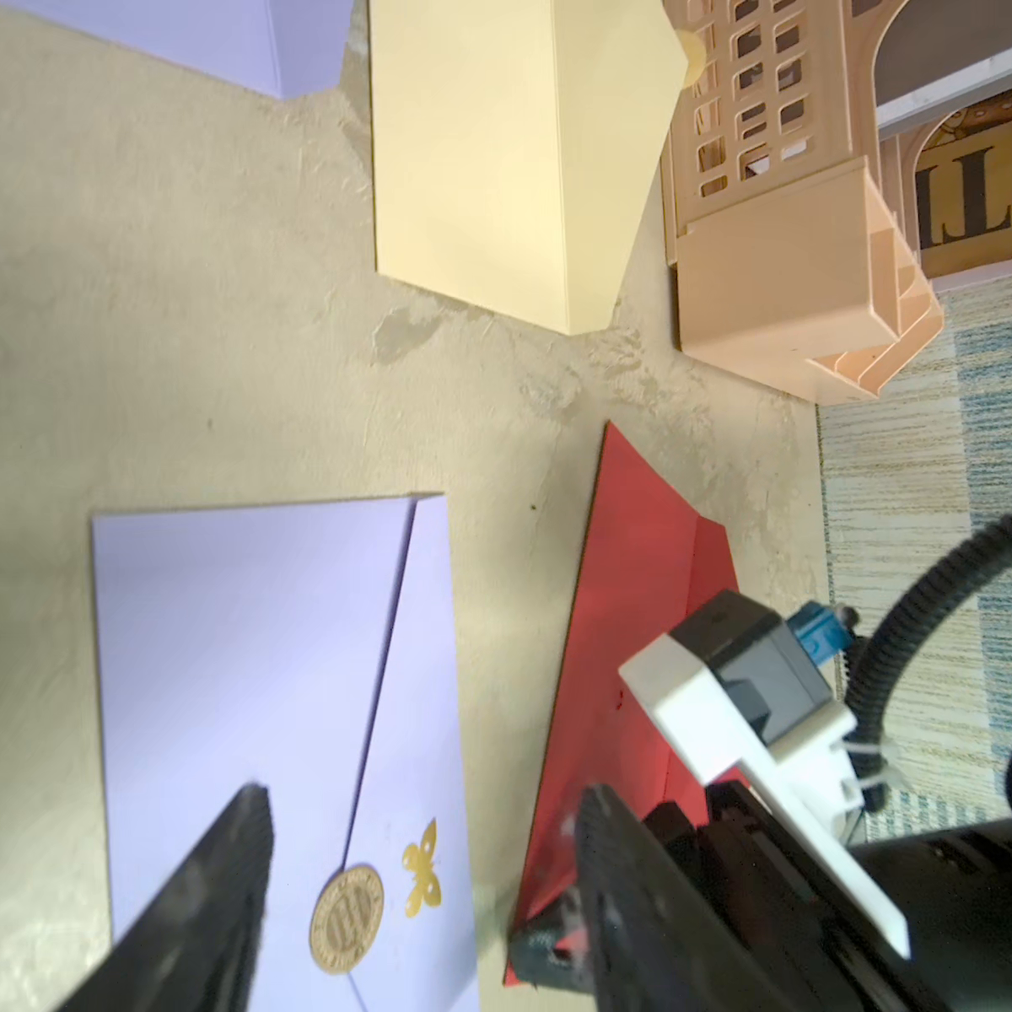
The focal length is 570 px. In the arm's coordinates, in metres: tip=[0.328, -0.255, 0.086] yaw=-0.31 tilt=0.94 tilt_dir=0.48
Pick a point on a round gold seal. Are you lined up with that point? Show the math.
Round gold seal: at (348, 912)
Spot straight below the gripper: (246, 732)
Error right in the image ≈ 0.034 m
Error up in the image ≈ -0.053 m
Image right, in the arm's axes = (cos(yaw), sin(yaw)) = (cos(-0.31), sin(-0.31)) = (0.952, -0.305)
Image up, in the arm's axes = (-sin(yaw), cos(yaw)) = (0.305, 0.952)
Move = error right · image right + error up · image up = 0.034 · (0.952, -0.305) + (-0.053) · (0.305, 0.952) = (0.016, -0.061) m
Target = tip + move = (0.328, -0.255) + (0.016, -0.061) = (0.344, -0.316) m
Distance to move = √(0.016² + (-0.061)²) = 0.063 m
Lined up (within 0.02 m)? 0.063 ≥ 0.02, so no
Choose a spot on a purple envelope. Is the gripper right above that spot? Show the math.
Purple envelope: at (264, 44)
Spot straight below the gripper: (246, 732)
Error right in the image ≈ -0.006 m (measured in the arm's xy plane; from this camera angle, the point appears right of the landing spot)
Error up in the image ≈ 0.174 m
Image right, in the arm's axes = (cos(yaw), sin(yaw)) = (cos(-0.31), sin(-0.31)) = (0.952, -0.305)
Image up, in the arm's axes = (-sin(yaw), cos(yaw)) = (0.305, 0.952)
Move = error right · image right + error up · image up = -0.006 · (0.952, -0.305) + 0.174 · (0.305, 0.952) = (0.047, 0.167) m
Target = tip + move = (0.328, -0.255) + (0.047, 0.167) = (0.375, -0.088) m
Distance to move = √(0.047² + 0.167²) = 0.173 m
Lined up (within 0.02 m)? 0.173 ≥ 0.02, so no
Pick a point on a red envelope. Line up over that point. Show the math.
Red envelope: at (657, 563)
Spot straight below the gripper: (246, 732)
Error right in the image ≈ 0.225 m
Error up in the image ≈ 0.042 m
Image right, in the arm's axes = (cos(yaw), sin(yaw)) = (cos(-0.31), sin(-0.31)) = (0.952, -0.305)
Image up, in the arm's axes = (-sin(yaw), cos(yaw)) = (0.305, 0.952)
Move = error right · image right + error up · image up = 0.225 · (0.952, -0.305) + 0.042 · (0.305, 0.952) = (0.227, -0.029) m
Target = tip + move = (0.328, -0.255) + (0.227, -0.029) = (0.555, -0.284) m
Distance to move = √(0.227² + (-0.029)²) = 0.229 m
Already lined up (within 0.02 m)? 0.229 ≥ 0.02, so no
